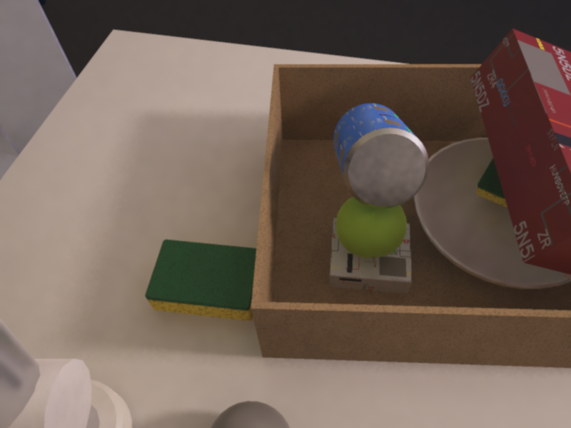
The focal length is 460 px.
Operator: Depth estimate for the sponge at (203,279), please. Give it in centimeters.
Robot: Around 47.0 centimetres
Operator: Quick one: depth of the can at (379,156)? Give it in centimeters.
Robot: Around 39.1 centimetres
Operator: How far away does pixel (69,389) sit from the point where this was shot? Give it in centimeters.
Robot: Around 32.1 centimetres
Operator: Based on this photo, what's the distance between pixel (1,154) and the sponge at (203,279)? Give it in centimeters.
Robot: Around 131.1 centimetres
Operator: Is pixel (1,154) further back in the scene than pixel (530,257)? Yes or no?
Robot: Yes
